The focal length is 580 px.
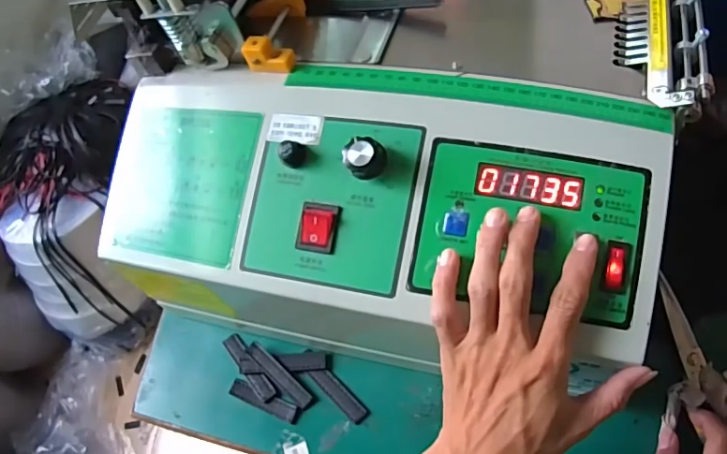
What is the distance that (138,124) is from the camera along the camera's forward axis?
433mm

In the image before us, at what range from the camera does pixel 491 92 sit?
1.170 ft

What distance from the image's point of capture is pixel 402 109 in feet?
1.216

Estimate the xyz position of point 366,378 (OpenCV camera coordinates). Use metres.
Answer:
(0.002, 0.124, 0.461)

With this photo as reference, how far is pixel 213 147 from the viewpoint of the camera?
1.333 feet

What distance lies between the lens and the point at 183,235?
403 millimetres

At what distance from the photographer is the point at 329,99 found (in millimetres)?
385

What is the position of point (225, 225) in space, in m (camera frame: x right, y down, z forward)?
(-0.096, -0.002, 0.396)

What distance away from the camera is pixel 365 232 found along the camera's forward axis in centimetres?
36.2

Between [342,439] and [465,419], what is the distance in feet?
0.538

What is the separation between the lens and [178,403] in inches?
19.14

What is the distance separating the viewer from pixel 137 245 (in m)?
0.415

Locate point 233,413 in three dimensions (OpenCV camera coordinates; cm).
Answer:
(-11.5, 15.8, 47.1)
